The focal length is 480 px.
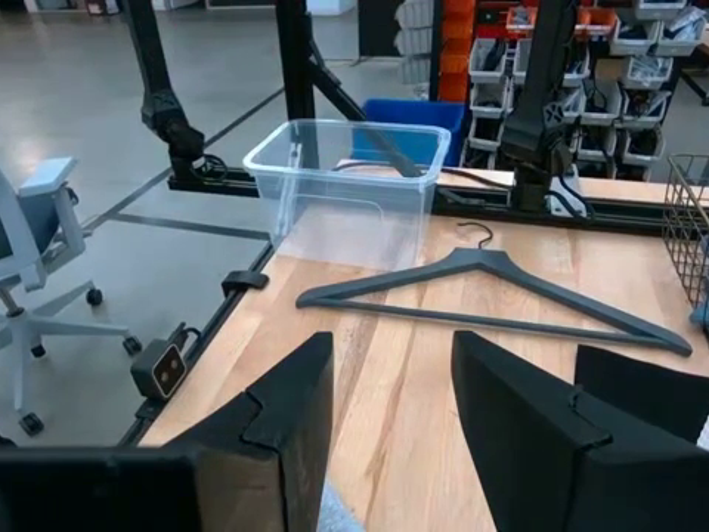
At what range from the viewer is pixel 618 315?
1.842 ft

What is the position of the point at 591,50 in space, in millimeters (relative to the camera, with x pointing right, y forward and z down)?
(1051, 2130, -954)

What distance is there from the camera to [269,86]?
14.367 ft

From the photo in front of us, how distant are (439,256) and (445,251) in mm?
16

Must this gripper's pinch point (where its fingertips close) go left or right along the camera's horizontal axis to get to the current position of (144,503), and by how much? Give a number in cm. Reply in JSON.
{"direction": "left", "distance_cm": 2.4}

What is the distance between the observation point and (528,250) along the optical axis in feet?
2.299

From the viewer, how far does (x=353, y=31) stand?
5107 mm

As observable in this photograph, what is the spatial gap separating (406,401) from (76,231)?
4.583ft

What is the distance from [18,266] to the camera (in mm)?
1342

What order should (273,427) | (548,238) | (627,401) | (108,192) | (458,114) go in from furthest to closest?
(108,192), (458,114), (548,238), (627,401), (273,427)

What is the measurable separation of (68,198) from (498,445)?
166.6cm

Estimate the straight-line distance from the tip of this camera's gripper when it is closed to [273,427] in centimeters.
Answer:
5.0

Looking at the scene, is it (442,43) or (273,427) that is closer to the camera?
(273,427)

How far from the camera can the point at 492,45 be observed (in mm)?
2265

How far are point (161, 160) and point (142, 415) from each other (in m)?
3.228

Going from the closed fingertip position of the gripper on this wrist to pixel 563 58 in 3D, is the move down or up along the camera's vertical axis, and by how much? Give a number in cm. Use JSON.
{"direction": "up", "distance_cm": 29.1}

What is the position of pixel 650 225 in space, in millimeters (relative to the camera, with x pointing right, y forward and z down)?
(440, 713, -60)

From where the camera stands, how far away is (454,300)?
2.015 feet

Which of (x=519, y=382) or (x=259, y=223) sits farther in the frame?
(x=259, y=223)

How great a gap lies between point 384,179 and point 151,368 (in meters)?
0.333

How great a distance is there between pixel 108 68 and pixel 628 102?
202.11 inches

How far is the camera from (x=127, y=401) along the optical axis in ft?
5.278

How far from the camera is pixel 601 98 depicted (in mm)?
2225

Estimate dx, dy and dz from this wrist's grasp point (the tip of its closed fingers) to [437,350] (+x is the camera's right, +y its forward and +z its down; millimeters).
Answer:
(86, 437, 77)

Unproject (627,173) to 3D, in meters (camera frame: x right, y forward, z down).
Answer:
(1.337, 2.357, -0.453)

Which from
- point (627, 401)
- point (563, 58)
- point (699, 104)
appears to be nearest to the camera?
point (627, 401)

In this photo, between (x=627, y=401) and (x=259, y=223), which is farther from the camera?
(x=259, y=223)
